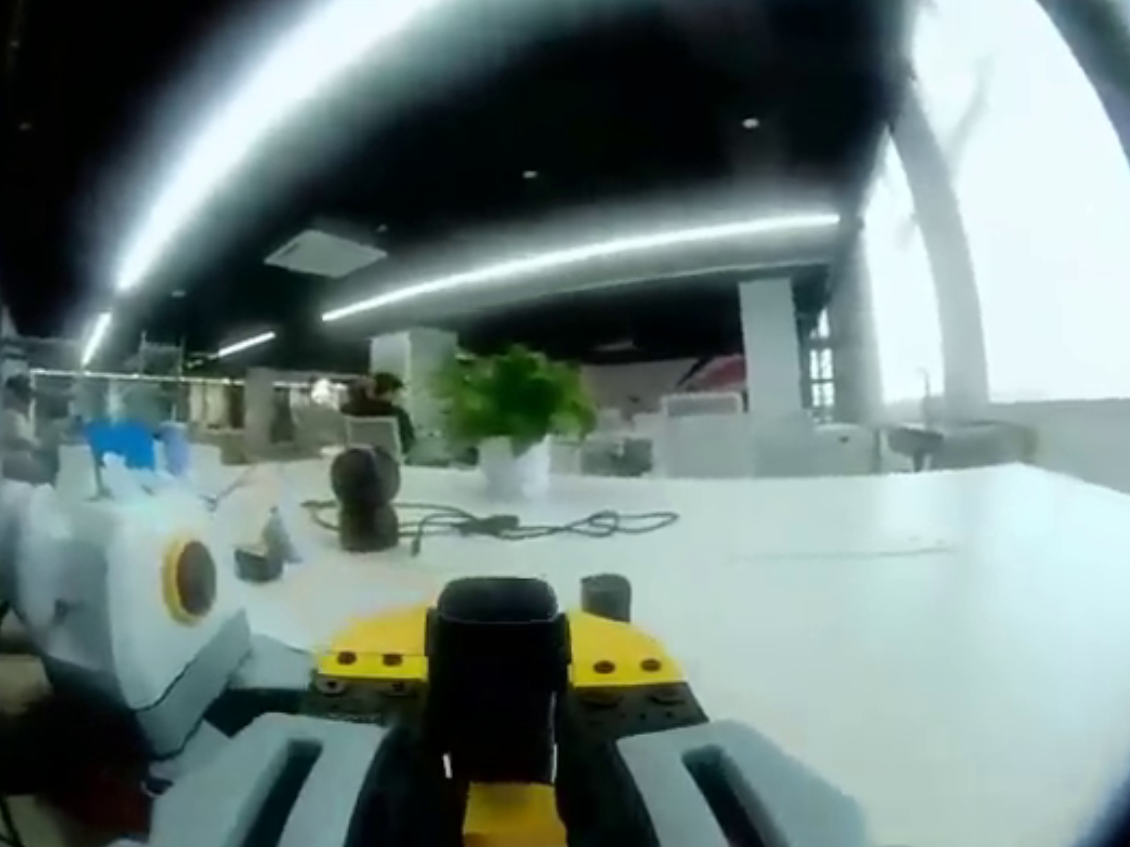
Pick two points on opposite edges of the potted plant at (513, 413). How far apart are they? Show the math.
Actual size: about 24.9 cm
Endpoints: (474, 442), (575, 368)
Apparent size = sqrt((575 - 474)^2 + (442 - 368)^2) = 125 px
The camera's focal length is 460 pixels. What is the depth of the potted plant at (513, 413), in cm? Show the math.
Distance = focal length * actual size / apparent size = 460 * 24.9 / 125 = 91.6 cm
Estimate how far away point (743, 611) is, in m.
0.325
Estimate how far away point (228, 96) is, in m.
1.727
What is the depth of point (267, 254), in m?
3.546
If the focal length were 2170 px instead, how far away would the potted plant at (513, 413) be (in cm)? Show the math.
Distance = focal length * actual size / apparent size = 2170 * 24.9 / 125 = 432.3 cm
